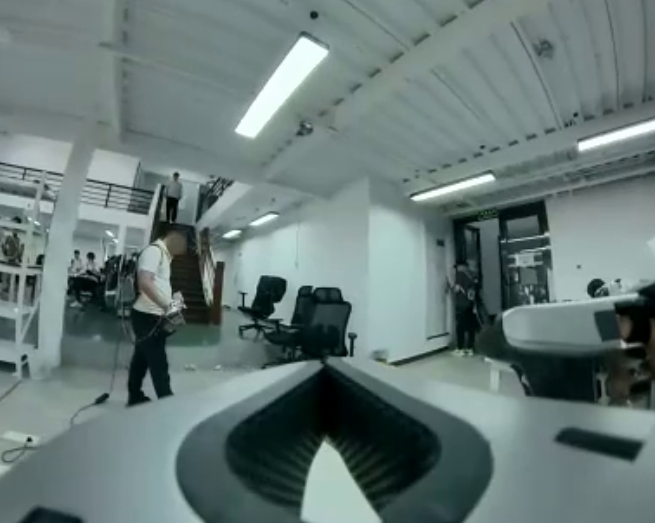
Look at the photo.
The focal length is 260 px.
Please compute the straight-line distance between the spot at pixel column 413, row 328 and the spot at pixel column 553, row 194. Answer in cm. My estimate is 360.1 cm.
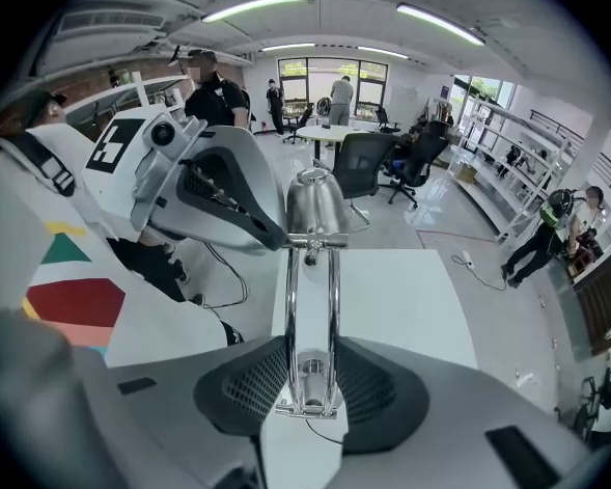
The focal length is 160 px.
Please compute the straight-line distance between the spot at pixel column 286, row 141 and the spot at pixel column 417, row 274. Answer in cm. My estimate is 475.4 cm.
